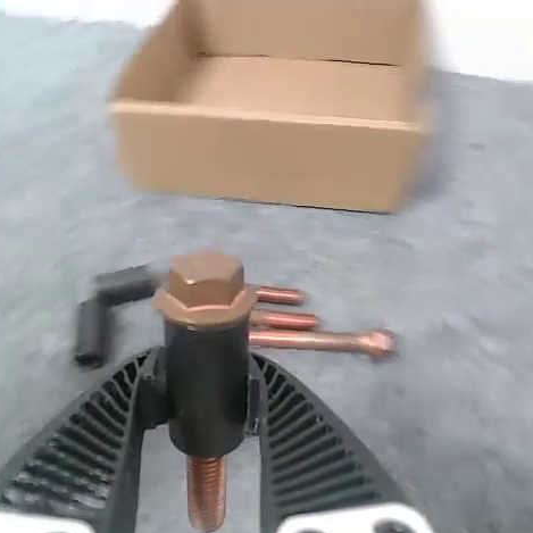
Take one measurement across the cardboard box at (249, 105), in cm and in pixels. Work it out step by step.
True span ≈ 19.1 cm
Edge pixels: (110, 105), (426, 105)
Span in the image = 426 - 110 = 316 px
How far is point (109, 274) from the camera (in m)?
0.297
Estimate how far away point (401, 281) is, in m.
0.304
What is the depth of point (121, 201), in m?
0.357
